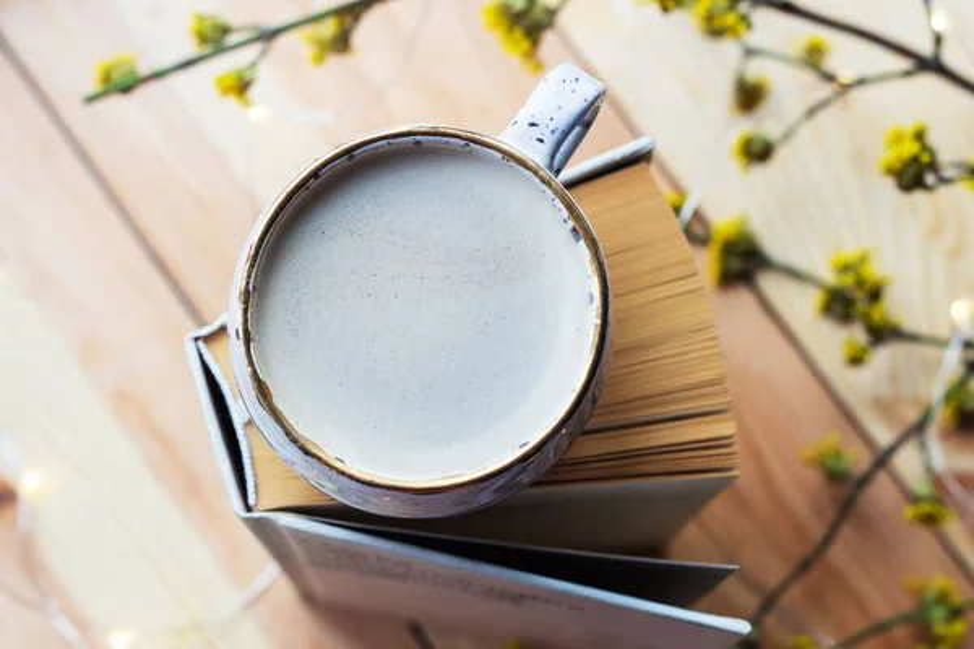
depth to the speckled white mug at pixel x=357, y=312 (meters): 0.38
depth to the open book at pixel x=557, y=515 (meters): 0.45
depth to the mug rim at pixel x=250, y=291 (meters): 0.38
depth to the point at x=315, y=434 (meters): 0.37
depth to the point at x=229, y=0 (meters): 0.53
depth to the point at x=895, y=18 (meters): 0.54
